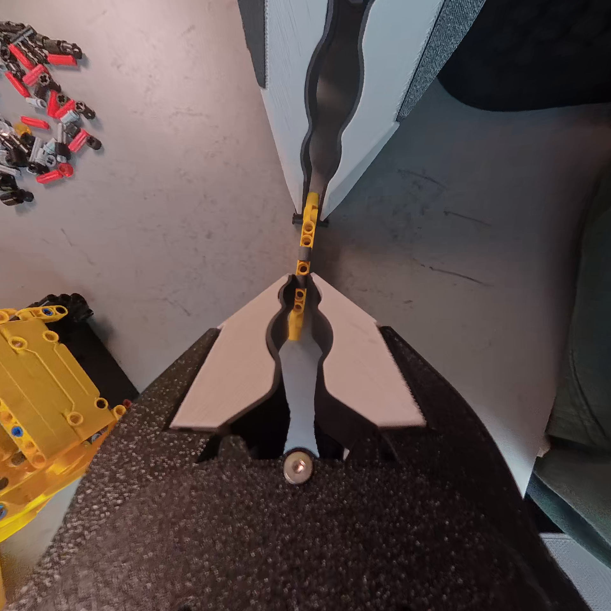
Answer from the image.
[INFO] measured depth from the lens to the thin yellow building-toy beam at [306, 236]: 15.1 cm
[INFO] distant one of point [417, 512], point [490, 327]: point [490, 327]
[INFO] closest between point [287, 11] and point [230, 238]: point [287, 11]
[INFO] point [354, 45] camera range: 16.2 cm
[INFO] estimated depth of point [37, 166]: 16.8 cm
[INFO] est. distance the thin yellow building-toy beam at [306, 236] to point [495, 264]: 12.9 cm
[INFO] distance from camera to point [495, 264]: 17.2 cm
